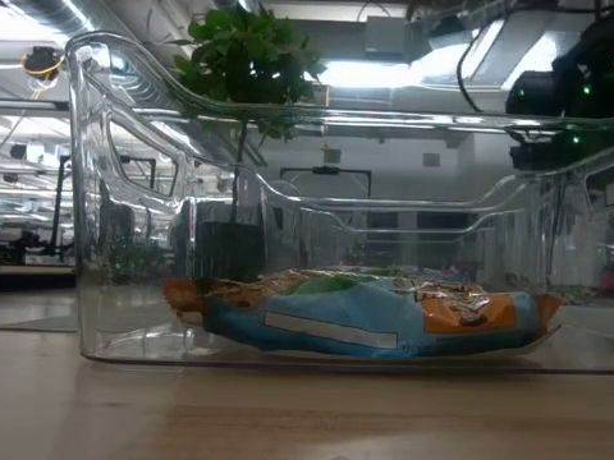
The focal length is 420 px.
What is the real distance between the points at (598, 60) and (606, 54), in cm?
1.2
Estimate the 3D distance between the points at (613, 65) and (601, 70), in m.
0.02
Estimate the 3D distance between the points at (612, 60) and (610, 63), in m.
0.005
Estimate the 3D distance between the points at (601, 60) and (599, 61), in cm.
0.4
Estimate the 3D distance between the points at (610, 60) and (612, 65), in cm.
1.4
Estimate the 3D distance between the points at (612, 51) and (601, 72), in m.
0.05
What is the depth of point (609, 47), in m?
0.51
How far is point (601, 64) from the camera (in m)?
0.53
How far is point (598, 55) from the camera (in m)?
0.52
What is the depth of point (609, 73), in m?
0.55
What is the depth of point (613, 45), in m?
0.50
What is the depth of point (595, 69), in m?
0.55
